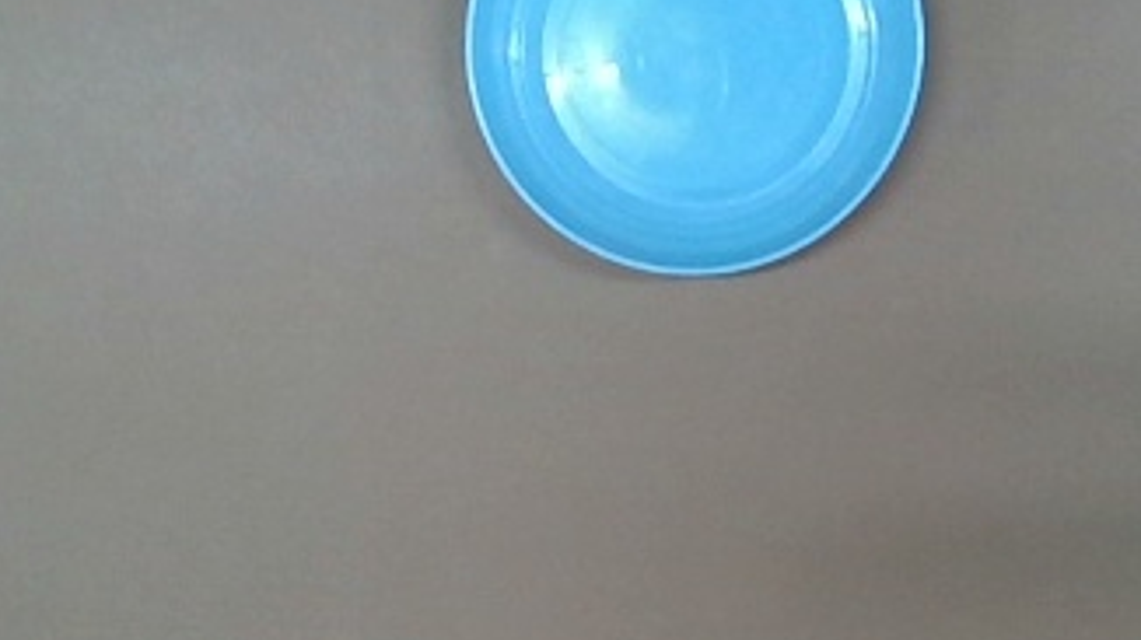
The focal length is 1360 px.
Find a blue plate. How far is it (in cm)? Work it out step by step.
Location: (694, 26)
Endpoints: (470, 43), (922, 43)
Span in pixels = 922 − 470 = 452 px
Actual span ≈ 19.9 cm
Depth = focal length × actual span ÷ span in pixels = 1360 × 19.9 ÷ 452 = 59.9 cm
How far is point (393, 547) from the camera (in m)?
0.650
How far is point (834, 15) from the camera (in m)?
0.605
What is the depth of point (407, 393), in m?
0.641
